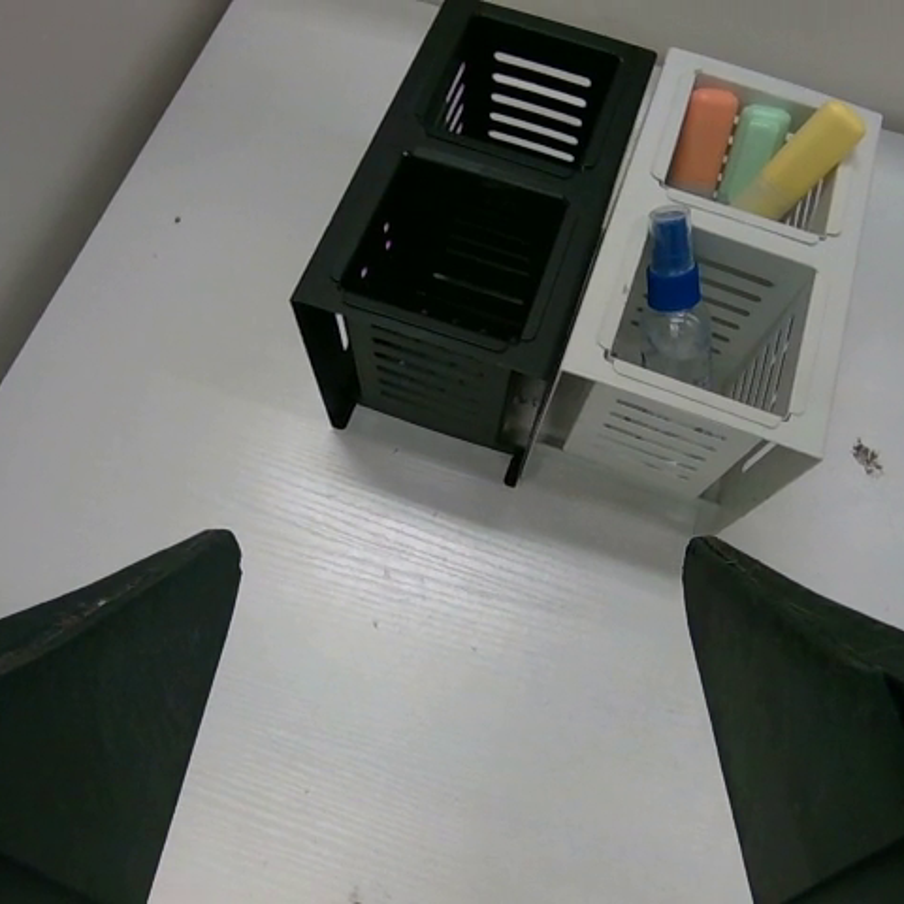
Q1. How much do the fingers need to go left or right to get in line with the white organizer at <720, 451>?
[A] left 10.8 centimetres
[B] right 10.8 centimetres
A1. B

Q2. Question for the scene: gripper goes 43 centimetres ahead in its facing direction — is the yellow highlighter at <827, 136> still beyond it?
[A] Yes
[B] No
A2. B

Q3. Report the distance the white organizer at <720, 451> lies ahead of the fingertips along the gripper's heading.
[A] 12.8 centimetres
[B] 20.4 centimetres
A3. A

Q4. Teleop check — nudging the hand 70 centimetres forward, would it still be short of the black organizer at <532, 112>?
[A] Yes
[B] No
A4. B

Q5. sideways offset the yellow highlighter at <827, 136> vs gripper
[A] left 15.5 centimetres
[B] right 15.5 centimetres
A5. B

